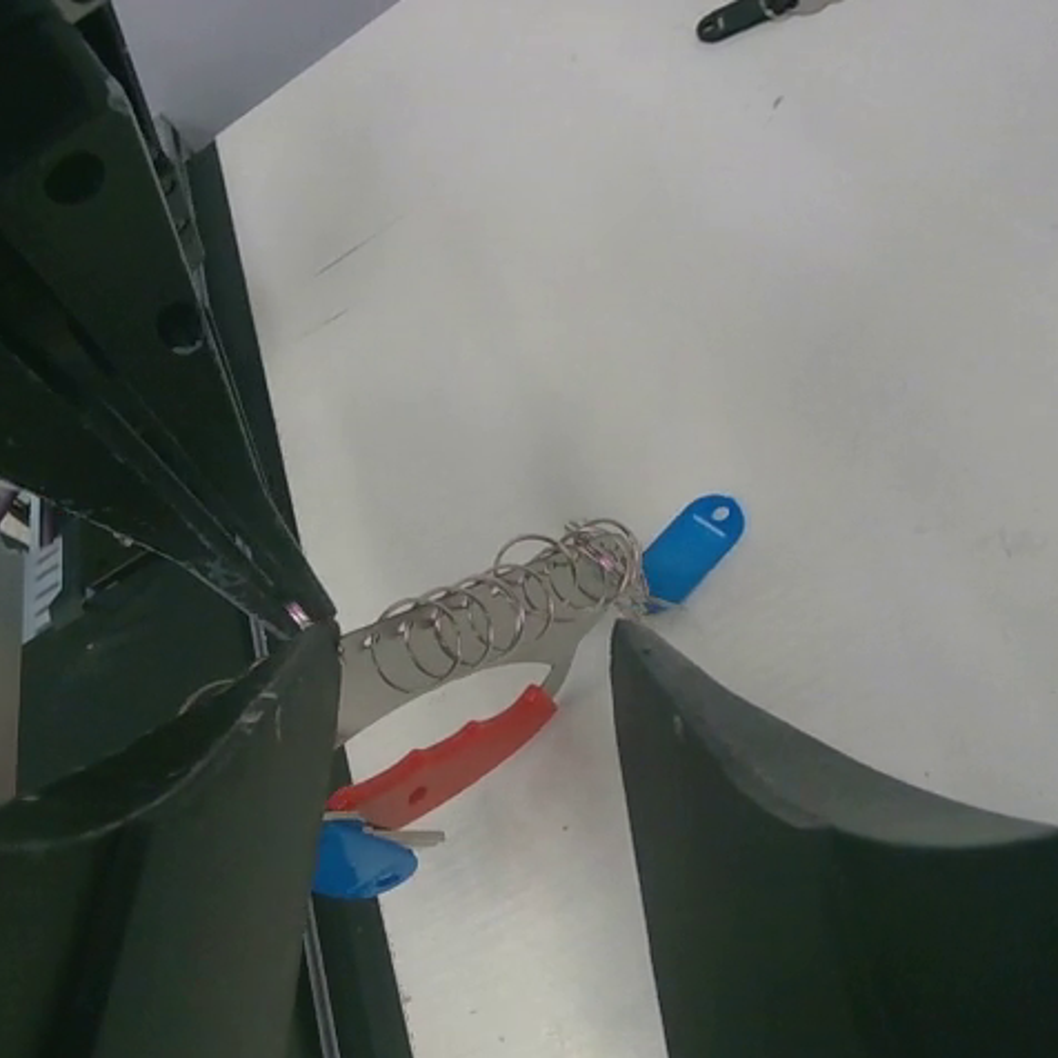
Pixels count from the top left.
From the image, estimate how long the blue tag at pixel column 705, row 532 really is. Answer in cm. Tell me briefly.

That's around 4.3 cm.

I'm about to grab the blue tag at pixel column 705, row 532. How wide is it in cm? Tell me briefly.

About 2.0 cm.

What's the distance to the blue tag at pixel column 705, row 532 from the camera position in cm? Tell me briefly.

Estimated at 28.8 cm.

